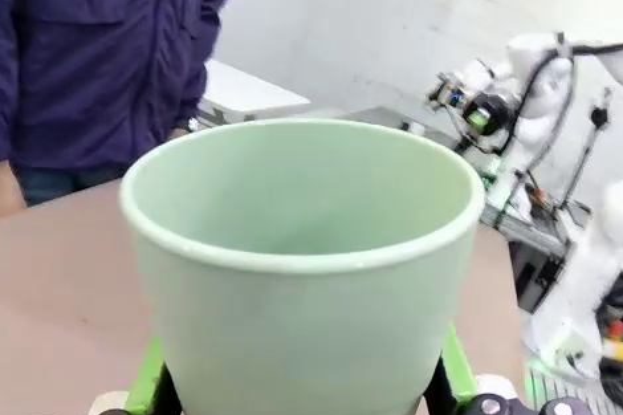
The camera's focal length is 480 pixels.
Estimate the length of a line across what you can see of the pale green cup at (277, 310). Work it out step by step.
Physical size ~ 6.2 cm
Edges: (155, 319), (457, 298)
Size in the image = sqrt((457 - 155)**2 + (319 - 298)**2) = 303 px
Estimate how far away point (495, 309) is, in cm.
67.1
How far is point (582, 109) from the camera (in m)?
2.603
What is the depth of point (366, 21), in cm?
324.1
